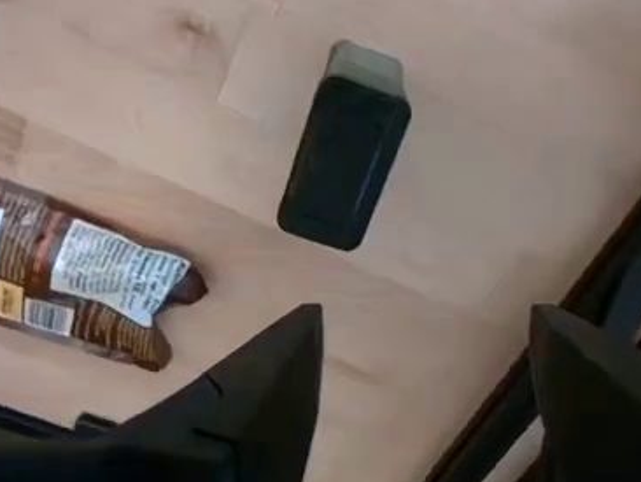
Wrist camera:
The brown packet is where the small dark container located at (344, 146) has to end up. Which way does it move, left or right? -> left
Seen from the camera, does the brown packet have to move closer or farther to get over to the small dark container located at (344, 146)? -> closer
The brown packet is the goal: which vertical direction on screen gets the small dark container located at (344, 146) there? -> down
